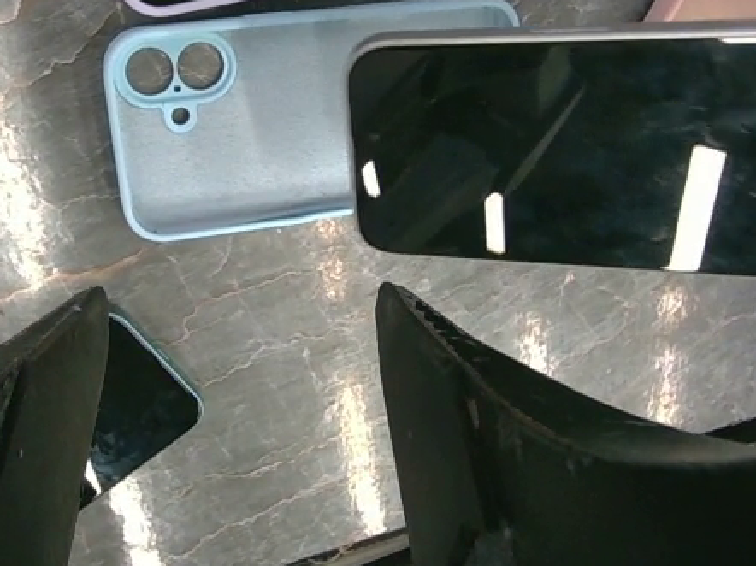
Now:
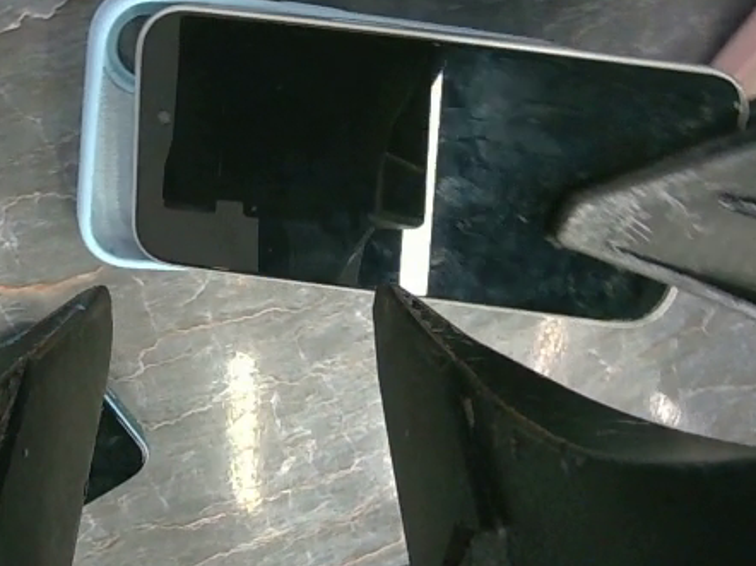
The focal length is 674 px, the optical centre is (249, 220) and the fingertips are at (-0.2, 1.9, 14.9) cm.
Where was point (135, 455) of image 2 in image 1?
[193, 408]
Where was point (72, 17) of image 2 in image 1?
[89, 59]
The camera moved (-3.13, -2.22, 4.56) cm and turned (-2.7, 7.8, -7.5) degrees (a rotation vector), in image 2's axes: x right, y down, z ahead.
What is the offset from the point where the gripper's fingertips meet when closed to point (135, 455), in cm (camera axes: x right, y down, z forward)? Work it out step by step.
Match in image 1: (193, 408)
Lens distortion: small
With the camera's turn undone = (193, 408) rotated by (2.7, -7.8, 7.5) degrees = (78, 363)
Disparity in y = 363 − 455 = -92 px
Pixels from centre = 363 − 220 = 143 px
Depth = (focal length × move down − pixels from centre × move ahead) / disparity = (674 × (-2.22) − 143 × 4.56) / (-92) = (-1496.28 − 652.08) / (-92) = -2148.36 / (-92) = 23.4 cm
Right of the camera = (x − centre x) × depth / focal length = (135 − 249) × 23.4 / 674 = -4.0 cm
Down from the camera = (y − centre y) × depth / focal length = (455 − 220) × 23.4 / 674 = 8.2 cm
Offset = (right, down, depth) − fingertips = (-4.0, 8.2, 23.4) − (-0.2, 1.9, 14.9) = (-3.8, 6.3, 8.5) cm
Between the fingers? no
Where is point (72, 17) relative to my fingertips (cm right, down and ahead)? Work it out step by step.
Match in image 1: (89, 59)
Lens distortion: small
With the camera's turn undone = (89, 59) rotated by (2.7, -7.8, 7.5) degrees = (12, -9)
Disparity in x = 12 − 72 = -60 px
Pixels from centre = 12 − 249 = -237 px
Depth = (focal length × move right − pixels from centre × move ahead) / disparity = (674 × (-3.13) − (-237) × 4.56) / (-60) = (-2109.62 − (-1080.72)) / (-60) = -1028.9 / (-60) = 17.1 cm
Right of the camera = (x − centre x) × depth / focal length = (72 − 249) × 17.1 / 674 = -4.5 cm
Down from the camera = (y − centre y) × depth / focal length = (17 − 220) × 17.1 / 674 = -5.2 cm
Offset = (right, down, depth) − fingertips = (-4.5, -5.2, 17.1) − (-0.2, 1.9, 14.9) = (-4.3, -7.1, 2.2) cm
Between the fingers? no
